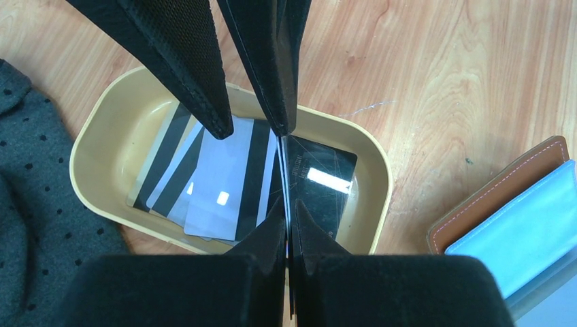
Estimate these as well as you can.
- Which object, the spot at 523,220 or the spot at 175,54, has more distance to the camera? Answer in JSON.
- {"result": "spot at 523,220"}
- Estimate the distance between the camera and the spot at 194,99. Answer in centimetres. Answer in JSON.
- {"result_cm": 8.8}
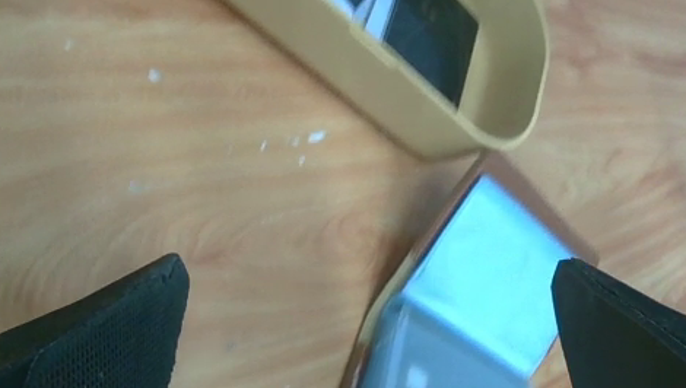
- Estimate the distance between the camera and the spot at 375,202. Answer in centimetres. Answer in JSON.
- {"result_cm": 27.6}
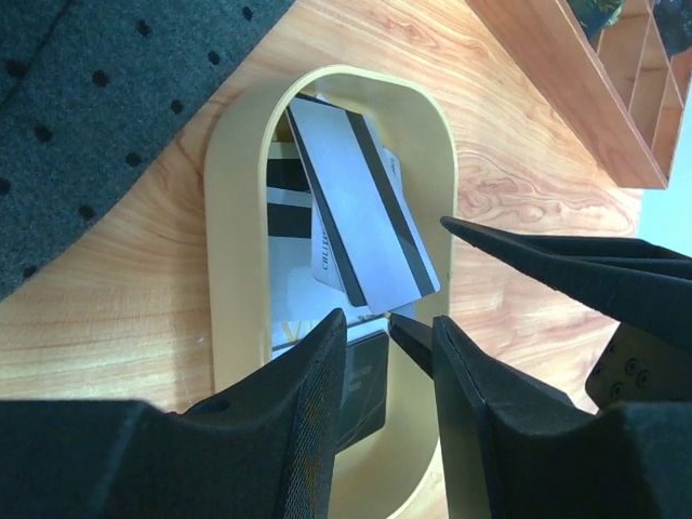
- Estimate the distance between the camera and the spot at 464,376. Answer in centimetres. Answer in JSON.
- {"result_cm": 9.1}
